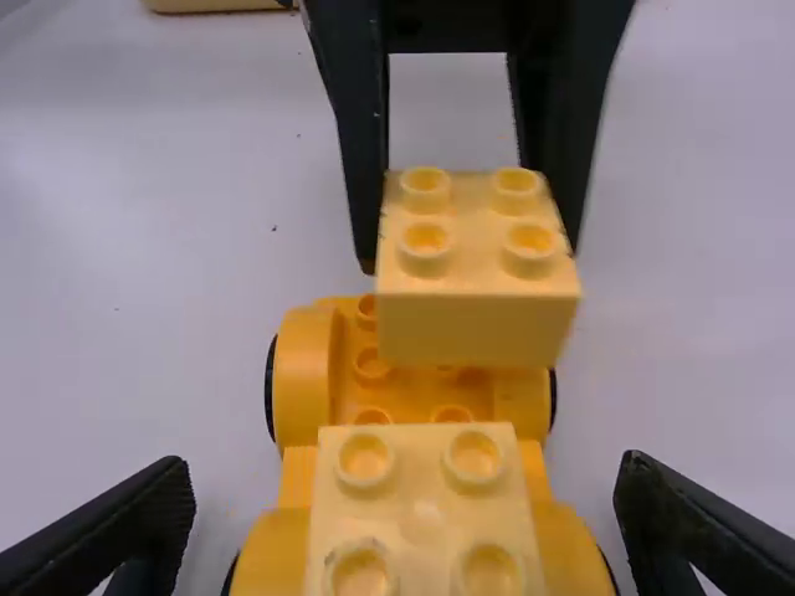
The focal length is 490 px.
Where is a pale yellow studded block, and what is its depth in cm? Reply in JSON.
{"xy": [420, 505], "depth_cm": 6.9}
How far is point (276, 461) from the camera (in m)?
0.117
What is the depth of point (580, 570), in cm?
6.7
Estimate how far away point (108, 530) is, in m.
0.069
